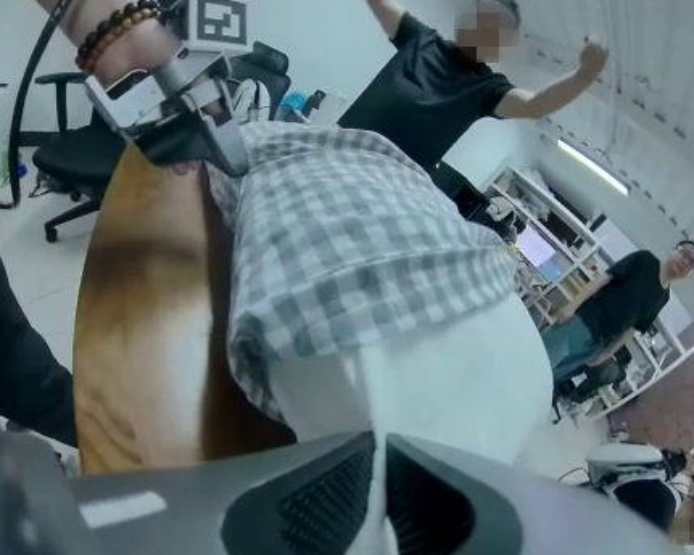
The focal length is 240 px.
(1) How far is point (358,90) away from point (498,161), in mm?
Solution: 2437 millimeters
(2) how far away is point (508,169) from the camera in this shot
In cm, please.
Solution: 327.3 centimeters
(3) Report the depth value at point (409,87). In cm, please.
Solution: 73.8 centimeters
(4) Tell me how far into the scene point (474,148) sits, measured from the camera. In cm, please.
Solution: 272.7 centimeters
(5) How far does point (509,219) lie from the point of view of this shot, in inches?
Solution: 78.2 inches
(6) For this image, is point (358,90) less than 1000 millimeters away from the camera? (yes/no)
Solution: no
